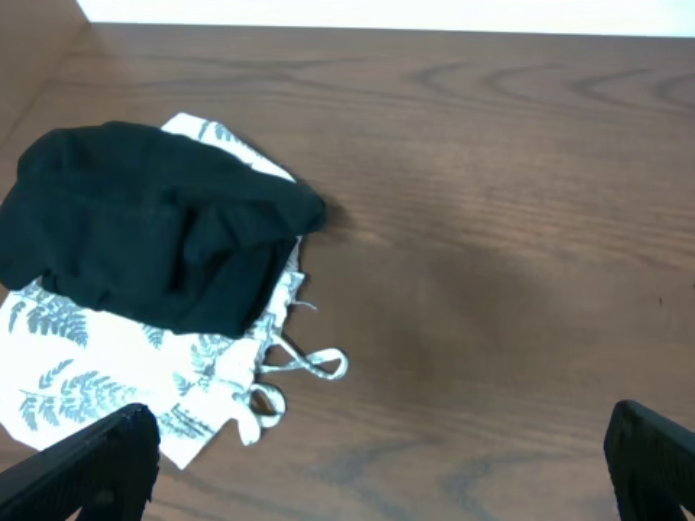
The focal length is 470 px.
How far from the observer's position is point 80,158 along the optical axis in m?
0.378

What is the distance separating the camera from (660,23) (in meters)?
0.577

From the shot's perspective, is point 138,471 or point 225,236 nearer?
point 138,471

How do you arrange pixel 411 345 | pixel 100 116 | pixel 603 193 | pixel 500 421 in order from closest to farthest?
pixel 500 421 < pixel 411 345 < pixel 603 193 < pixel 100 116

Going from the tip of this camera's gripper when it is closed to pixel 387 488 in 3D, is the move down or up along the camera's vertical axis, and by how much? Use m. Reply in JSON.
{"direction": "down", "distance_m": 0.148}

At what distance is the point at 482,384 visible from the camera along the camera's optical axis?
40.1cm

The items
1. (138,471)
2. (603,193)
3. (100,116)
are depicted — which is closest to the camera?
(138,471)

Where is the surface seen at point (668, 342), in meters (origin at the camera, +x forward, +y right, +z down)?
(0.398, 0.284, 0.073)

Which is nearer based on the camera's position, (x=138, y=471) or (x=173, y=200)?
(x=138, y=471)

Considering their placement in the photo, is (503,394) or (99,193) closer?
(99,193)

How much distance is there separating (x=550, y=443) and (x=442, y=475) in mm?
92

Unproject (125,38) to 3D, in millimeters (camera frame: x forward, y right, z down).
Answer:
(711, -329, -330)

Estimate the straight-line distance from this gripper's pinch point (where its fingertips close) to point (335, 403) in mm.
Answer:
327

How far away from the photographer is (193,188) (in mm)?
355

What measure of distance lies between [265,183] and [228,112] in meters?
0.285

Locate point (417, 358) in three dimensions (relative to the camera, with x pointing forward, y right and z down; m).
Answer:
(0.420, 0.064, 0.088)

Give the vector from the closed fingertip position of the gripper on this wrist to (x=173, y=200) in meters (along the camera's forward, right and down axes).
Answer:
(0.255, -0.131, -0.078)

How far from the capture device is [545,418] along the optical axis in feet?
1.249

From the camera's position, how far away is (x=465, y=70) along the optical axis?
0.595 metres

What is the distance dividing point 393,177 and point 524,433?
292 millimetres

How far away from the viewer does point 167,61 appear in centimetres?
67.0

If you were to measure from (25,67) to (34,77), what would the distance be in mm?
17

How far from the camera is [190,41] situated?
27.07 inches

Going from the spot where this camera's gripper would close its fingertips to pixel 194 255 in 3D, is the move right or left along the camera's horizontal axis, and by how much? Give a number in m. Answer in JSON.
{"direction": "left", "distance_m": 0.117}

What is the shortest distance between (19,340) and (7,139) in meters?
0.373

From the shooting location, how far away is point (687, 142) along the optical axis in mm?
499

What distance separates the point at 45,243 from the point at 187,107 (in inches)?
12.20
